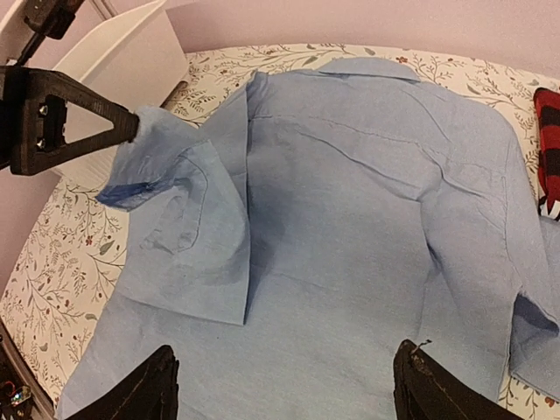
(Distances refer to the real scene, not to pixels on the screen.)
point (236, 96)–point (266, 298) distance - 0.26 m
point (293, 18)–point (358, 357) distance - 0.52 m
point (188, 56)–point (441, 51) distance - 0.52 m
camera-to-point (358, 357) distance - 0.23 m
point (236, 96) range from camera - 0.38 m
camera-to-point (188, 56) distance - 0.59 m
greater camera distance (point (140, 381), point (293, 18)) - Point (293, 18)
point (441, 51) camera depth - 0.40 m
